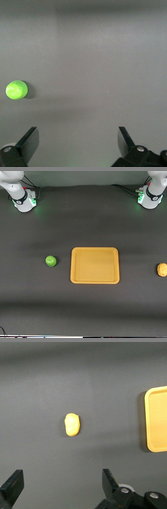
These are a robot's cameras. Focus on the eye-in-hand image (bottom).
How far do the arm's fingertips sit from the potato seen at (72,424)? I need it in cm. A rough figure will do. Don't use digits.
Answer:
Thirty-eight centimetres.
